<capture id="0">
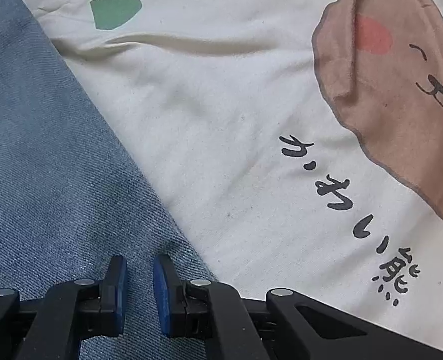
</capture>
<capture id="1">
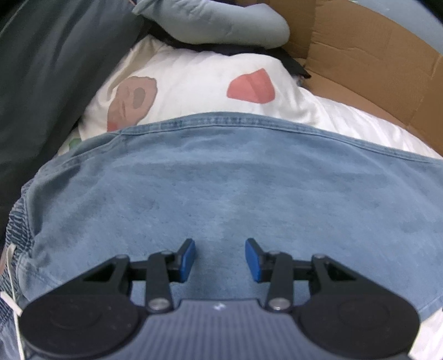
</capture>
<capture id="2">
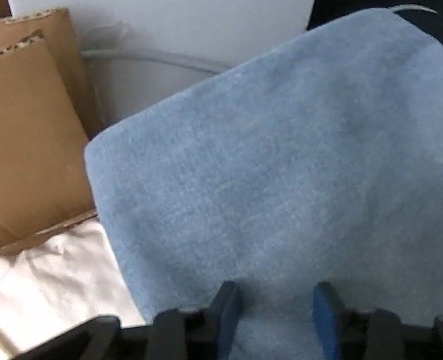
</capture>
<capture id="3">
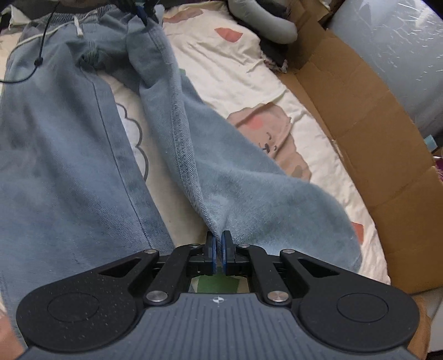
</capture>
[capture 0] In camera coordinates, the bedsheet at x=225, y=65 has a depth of 20.5cm.
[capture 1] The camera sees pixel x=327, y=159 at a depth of 18.7cm.
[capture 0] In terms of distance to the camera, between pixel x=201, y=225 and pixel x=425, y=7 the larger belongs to pixel x=425, y=7.
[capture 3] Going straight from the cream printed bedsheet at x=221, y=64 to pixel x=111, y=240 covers 40.4cm.
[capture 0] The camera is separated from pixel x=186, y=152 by 17.4cm.
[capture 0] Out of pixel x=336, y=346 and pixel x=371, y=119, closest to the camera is pixel x=336, y=346.
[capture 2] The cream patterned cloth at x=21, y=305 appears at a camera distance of 25.0cm.
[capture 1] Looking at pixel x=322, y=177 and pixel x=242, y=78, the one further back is pixel x=242, y=78.
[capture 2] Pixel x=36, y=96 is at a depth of 20.5cm.
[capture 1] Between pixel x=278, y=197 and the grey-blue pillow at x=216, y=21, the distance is 23.8cm.
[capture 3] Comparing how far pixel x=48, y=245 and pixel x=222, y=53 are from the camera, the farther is pixel x=222, y=53.
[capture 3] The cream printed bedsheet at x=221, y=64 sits 39.3cm from the camera.
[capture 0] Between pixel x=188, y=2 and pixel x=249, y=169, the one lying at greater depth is pixel x=188, y=2.
